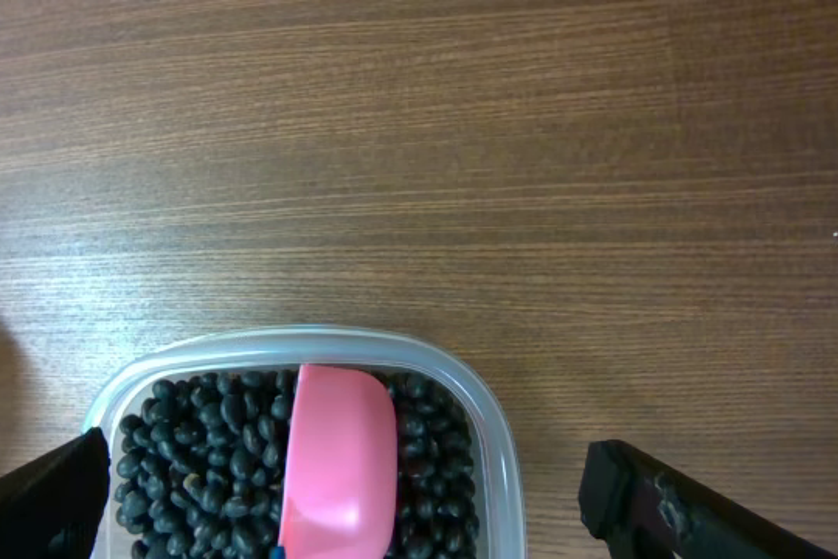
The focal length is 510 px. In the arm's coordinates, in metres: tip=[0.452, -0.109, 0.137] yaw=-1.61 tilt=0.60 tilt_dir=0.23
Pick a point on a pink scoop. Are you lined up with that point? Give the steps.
Pink scoop: pixel (339, 489)
Where the gripper would land, going straight down: (393, 417)
Offset right in the picture ≈ -0.015 m
Offset up in the picture ≈ -0.021 m
Picture right, in the arm's axes = (cos(yaw), sin(yaw)) = (cos(-1.61), sin(-1.61)) = (-0.039, -0.999)
Picture up, in the arm's axes = (-sin(yaw), cos(yaw)) = (0.999, -0.039)
Move = offset right · picture right + offset up · picture up = -0.015 · (-0.039, -0.999) + (-0.021) · (0.999, -0.039) = (-0.020, 0.016) m
New position = tip + move = (0.452, -0.109) + (-0.020, 0.016) = (0.432, -0.093) m
Length of the move = √((-0.020)² + 0.016²) = 0.026 m
Lined up (within 0.02 m)? 0.026 ≥ 0.02, so no
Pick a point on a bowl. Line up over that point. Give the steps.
Bowl: pixel (281, 347)
Where the gripper would land, going straight down: (393, 417)
Offset right in the picture ≈ -0.041 m
Offset up in the picture ≈ 0.022 m
Picture right, in the arm's axes = (cos(yaw), sin(yaw)) = (cos(-1.61), sin(-1.61)) = (-0.039, -0.999)
Picture up, in the arm's axes = (-sin(yaw), cos(yaw)) = (0.999, -0.039)
Move = offset right · picture right + offset up · picture up = -0.041 · (-0.039, -0.999) + 0.022 · (0.999, -0.039) = (0.024, 0.040) m
New position = tip + move = (0.452, -0.109) + (0.024, 0.040) = (0.476, -0.069) m
Length of the move = √(0.024² + 0.040²) = 0.047 m
Lined up already (within 0.02 m)? 0.047 ≥ 0.02, so no
